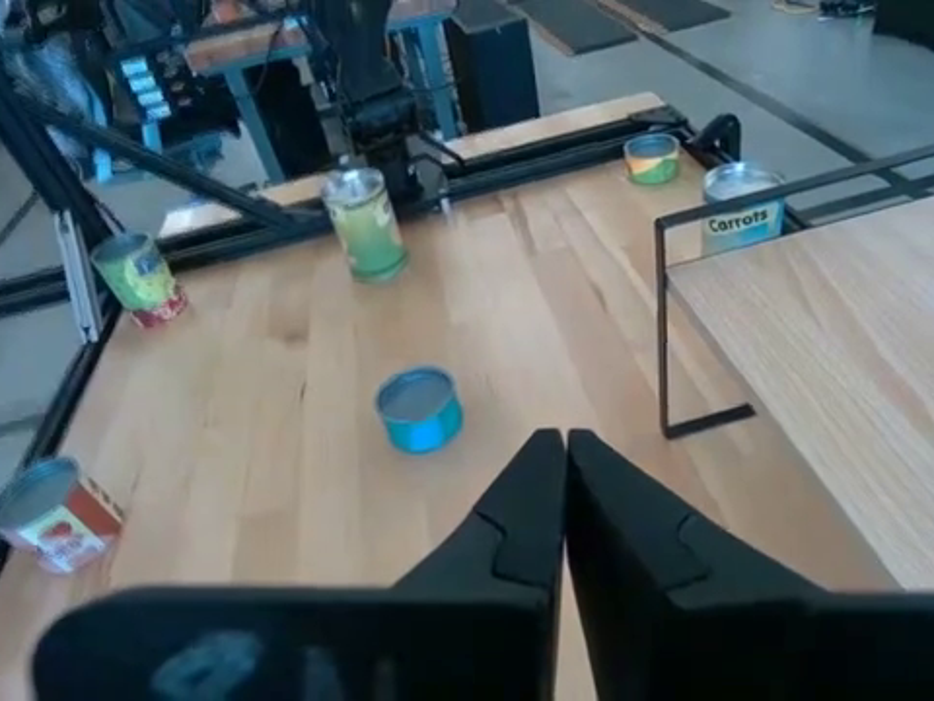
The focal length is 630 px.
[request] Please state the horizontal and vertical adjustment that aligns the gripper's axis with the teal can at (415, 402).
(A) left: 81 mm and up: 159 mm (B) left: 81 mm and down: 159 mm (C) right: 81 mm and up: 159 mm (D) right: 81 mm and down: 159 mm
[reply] B
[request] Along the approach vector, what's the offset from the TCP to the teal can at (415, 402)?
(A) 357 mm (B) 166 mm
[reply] A
